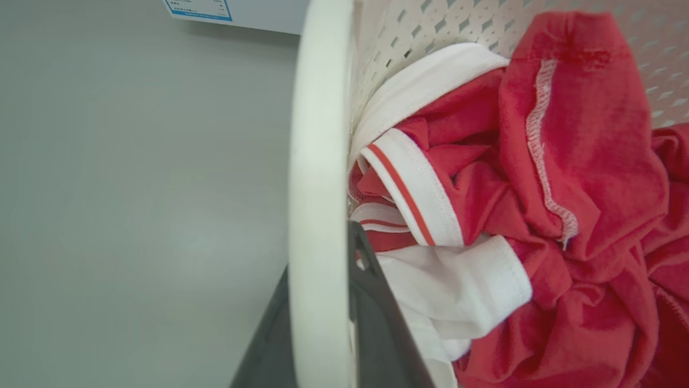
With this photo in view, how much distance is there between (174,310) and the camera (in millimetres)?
239

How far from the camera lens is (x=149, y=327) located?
237 mm

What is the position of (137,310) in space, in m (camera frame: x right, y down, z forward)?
(-0.174, 0.098, 0.241)

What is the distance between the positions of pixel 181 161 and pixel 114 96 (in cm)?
10.3

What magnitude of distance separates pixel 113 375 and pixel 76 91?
0.914 ft

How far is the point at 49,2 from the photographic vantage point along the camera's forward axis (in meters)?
0.343

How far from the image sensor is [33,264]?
0.280m

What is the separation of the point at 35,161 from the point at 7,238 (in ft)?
0.290

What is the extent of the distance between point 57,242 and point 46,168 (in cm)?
8.0

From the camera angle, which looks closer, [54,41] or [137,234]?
[137,234]

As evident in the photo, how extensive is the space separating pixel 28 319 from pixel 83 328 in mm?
96

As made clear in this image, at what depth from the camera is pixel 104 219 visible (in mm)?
257

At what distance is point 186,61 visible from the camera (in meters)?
0.296

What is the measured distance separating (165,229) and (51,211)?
0.424 feet

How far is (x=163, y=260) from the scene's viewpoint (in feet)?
0.807

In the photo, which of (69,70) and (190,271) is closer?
(190,271)

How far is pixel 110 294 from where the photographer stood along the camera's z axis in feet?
0.802

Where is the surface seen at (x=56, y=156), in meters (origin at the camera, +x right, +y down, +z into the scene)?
(-0.282, -0.038, 0.284)

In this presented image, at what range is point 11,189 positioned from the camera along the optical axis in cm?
29.2

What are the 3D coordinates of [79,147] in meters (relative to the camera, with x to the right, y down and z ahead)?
(-0.254, -0.046, 0.282)
